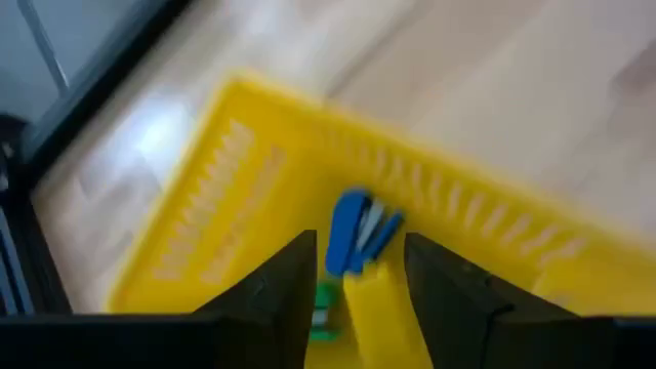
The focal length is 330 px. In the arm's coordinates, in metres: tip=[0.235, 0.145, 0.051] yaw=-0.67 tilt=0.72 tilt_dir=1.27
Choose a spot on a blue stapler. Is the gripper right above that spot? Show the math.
Blue stapler: pixel (351, 233)
Where the gripper would land: (381, 258)
Gap right in the picture ~ -0.012 m
Gap up in the picture ~ 0.010 m
Picture right, in the arm's axes = (cos(yaw), sin(yaw)) = (cos(-0.67), sin(-0.67)) = (0.784, -0.621)
Picture up, in the arm's axes = (-sin(yaw), cos(yaw)) = (0.621, 0.784)
Move = gap right * picture right + gap up * picture up = -0.012 * (0.784, -0.621) + 0.010 * (0.621, 0.784) = (-0.003, 0.015) m
New position = tip + move = (0.235, 0.145) + (-0.003, 0.015) = (0.232, 0.160) m
Distance to move = sqrt((-0.003)**2 + 0.015**2) = 0.015 m
Lined up (within 0.02 m)? 0.015 < 0.02, so yes
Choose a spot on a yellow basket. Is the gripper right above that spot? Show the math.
Yellow basket: pixel (216, 206)
Where the gripper would land: (381, 258)
Gap right in the picture ~ -0.080 m
Gap up in the picture ~ 0.026 m
Picture right, in the arm's axes = (cos(yaw), sin(yaw)) = (cos(-0.67), sin(-0.67)) = (0.784, -0.621)
Picture up, in the arm's axes = (-sin(yaw), cos(yaw)) = (0.621, 0.784)
Move = gap right * picture right + gap up * picture up = -0.080 * (0.784, -0.621) + 0.026 * (0.621, 0.784) = (-0.047, 0.070) m
New position = tip + move = (0.235, 0.145) + (-0.047, 0.070) = (0.188, 0.215) m
Distance to move = sqrt((-0.047)**2 + 0.070**2) = 0.084 m
Lined up (within 0.02 m)? 0.084 >= 0.02, so no
